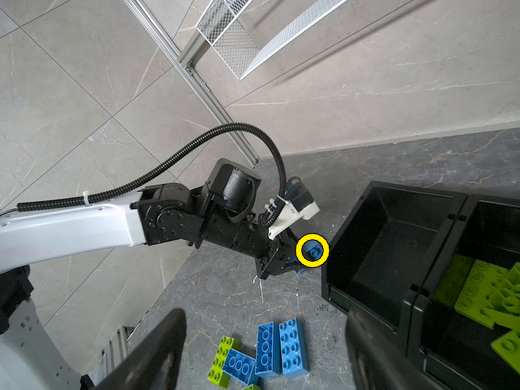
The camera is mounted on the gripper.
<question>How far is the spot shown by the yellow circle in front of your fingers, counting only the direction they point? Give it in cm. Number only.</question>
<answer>25.8</answer>
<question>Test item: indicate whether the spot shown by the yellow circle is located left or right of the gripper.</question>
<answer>right</answer>
